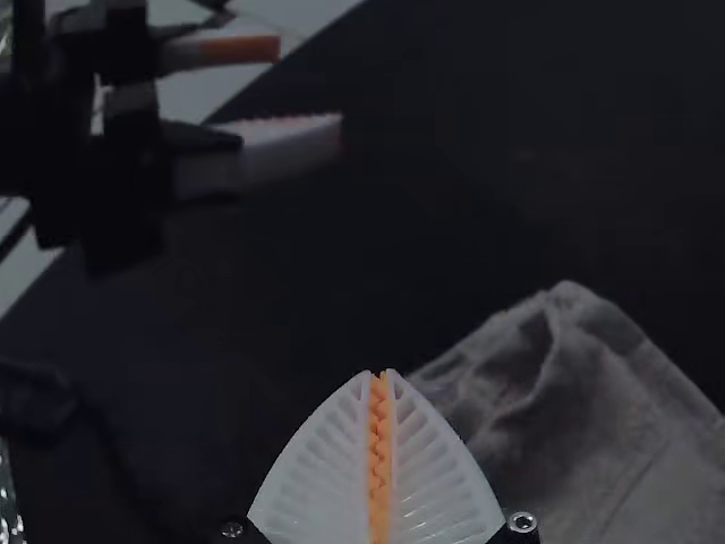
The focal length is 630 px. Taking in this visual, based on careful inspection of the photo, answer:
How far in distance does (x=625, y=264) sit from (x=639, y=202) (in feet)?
0.118

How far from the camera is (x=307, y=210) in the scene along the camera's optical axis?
0.340 meters

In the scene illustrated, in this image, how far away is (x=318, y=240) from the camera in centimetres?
32.4

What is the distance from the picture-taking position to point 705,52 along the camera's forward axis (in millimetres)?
300

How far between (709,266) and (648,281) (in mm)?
30

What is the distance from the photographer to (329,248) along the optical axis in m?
0.318

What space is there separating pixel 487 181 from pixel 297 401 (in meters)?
0.141

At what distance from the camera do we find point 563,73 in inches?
13.02

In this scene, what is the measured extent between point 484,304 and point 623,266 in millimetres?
64

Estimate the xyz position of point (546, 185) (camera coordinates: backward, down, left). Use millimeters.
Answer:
(-288, -48, -85)

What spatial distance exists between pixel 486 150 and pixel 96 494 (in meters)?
0.276

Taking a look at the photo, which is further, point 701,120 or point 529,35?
point 529,35

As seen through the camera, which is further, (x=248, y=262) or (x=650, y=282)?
(x=248, y=262)

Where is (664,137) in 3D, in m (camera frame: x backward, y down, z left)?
(-0.276, -0.075, -0.149)

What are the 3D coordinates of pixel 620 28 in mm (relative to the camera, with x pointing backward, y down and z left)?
(-338, -165, -160)

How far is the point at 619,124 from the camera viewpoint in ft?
0.962

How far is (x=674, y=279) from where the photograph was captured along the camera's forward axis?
0.234 meters

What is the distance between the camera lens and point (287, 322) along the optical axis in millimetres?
300

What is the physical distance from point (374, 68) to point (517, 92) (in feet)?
0.365

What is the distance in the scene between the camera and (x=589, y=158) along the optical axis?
0.945 feet
